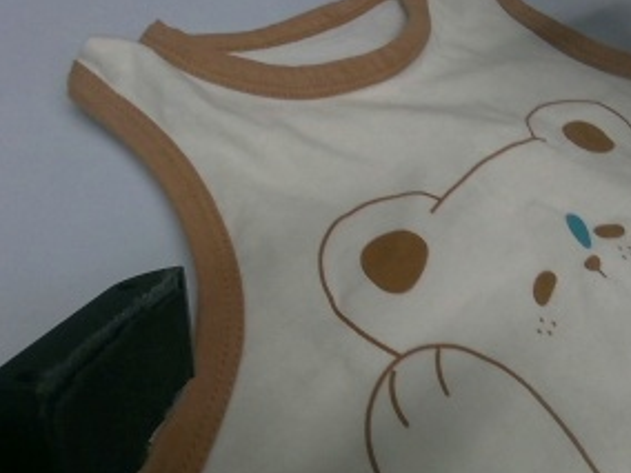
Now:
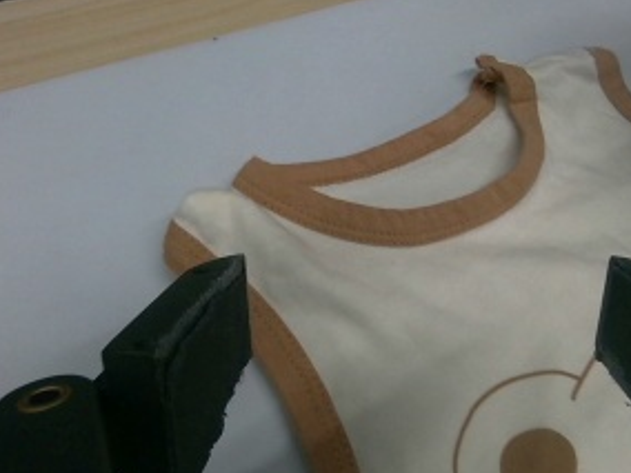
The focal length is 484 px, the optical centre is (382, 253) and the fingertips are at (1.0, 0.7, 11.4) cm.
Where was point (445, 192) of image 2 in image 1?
[334, 56]
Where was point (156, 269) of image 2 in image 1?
[62, 107]
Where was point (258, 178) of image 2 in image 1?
[161, 37]
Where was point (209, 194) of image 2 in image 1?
[111, 40]
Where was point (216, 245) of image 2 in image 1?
[117, 83]
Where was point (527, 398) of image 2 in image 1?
[393, 211]
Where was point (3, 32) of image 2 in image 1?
out of view
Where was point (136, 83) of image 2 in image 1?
out of view
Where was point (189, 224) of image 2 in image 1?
[91, 64]
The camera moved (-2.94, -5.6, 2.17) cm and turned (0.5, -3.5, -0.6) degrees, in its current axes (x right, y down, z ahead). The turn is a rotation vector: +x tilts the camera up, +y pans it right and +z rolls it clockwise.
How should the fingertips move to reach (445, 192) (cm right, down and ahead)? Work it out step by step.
Match in image 1: (334, 56)
Lens distortion: small
Without the rotation = (334, 56) rotated by (-0.5, 3.5, 0.6) degrees = (366, 61)
Shift in y = 61 − 192 = -131 px
Pixels from centre = 61 − 253 = -192 px
Depth = (focal length × move down − pixels from centre × move ahead) ÷ shift = (484 × (-5.6) − (-192) × 2.17) ÷ (-131) = (-2710.4 − (-416.64)) ÷ (-131) = -2293.76 ÷ (-131) = 17.5 cm
Right of the camera = (x − centre x) × depth ÷ focal length = (445 − 382) × 17.5 ÷ 484 = 2.3 cm
Down from the camera = (y − centre y) × depth ÷ focal length = (192 − 253) × 17.5 ÷ 484 = -2.2 cm
Offset = (right, down, depth) − fingertips = (2.3, -2.2, 17.5) − (1.0, 0.7, 11.4) = (1.3, -2.9, 6.1) cm
Between the fingers? no
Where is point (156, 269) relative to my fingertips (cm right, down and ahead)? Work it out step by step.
Match in image 1: (62, 107)
Lens distortion: small
Without the rotation = (62, 107) rotated by (-0.5, 3.5, 0.6) degrees = (105, 114)
Shift in y = 114 − 269 = -155 px
Pixels from centre = 114 − 253 = -139 px
Depth = (focal length × move down − pixels from centre × move ahead) ÷ shift = (484 × (-5.6) − (-139) × 2.17) ÷ (-155) = (-2710.4 − (-301.63)) ÷ (-155) = -2408.77 ÷ (-155) = 15.5 cm
Right of the camera = (x − centre x) × depth ÷ focal length = (156 − 382) × 15.5 ÷ 484 = -7.2 cm
Down from the camera = (y − centre y) × depth ÷ focal length = (269 − 253) × 15.5 ÷ 484 = 0.5 cm
Offset = (right, down, depth) − fingertips = (-7.2, 0.5, 15.5) − (1.0, 0.7, 11.4) = (-8.2, -0.2, 4.1) cm
Between the fingers? no
